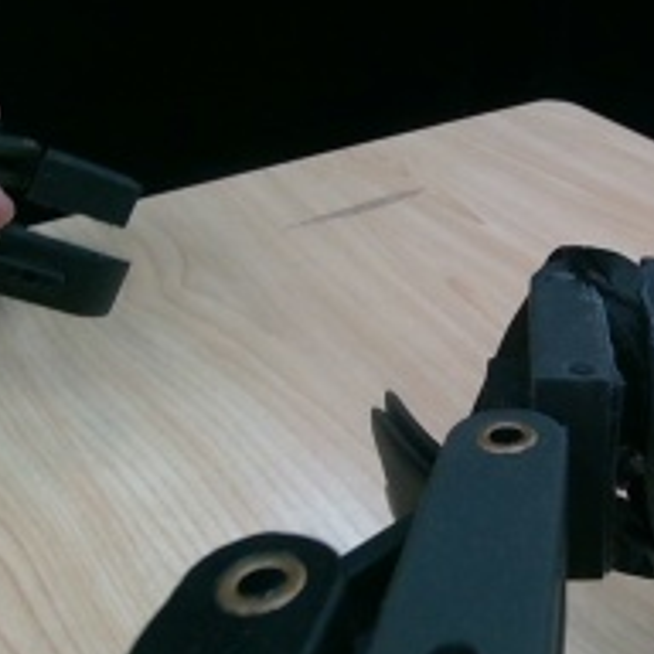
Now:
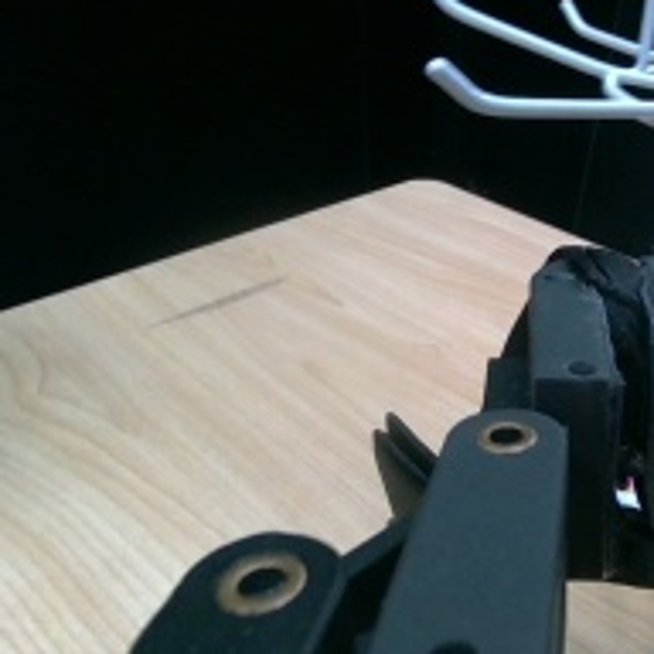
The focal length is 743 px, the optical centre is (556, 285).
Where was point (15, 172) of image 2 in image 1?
[133, 67]
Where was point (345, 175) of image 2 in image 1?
[446, 98]
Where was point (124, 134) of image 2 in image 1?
[237, 37]
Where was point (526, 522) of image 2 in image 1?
on the gripper
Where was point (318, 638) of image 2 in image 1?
on the gripper
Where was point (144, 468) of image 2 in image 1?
[292, 374]
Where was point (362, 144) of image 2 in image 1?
[465, 67]
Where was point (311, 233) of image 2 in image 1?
[444, 146]
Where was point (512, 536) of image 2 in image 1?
on the gripper
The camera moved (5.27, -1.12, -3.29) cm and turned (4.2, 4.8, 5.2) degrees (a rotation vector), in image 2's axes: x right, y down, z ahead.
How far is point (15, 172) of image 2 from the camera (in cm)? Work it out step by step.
Same point in image 1: (133, 67)
Lens distortion: too large to triangulate
Depth by eye ~ 92.1 cm
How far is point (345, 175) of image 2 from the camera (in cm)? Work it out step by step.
Same point in image 1: (446, 98)
Lens distortion: small
Without the rotation = (446, 98) rotated by (-4.2, -4.8, -5.2) degrees = (369, 166)
Parallax in x = 369 - 345 = 24 px
Pixels from centre = 369 - 556 = -187 px
Depth = (focal length * move right - pixels from centre * move ahead) / parallax = (743 * 5.27 - (-187) * (-3.29)) / 24 = (3915.61 - 615.23) / 24 = 3300.38 / 24 = 137.5 cm
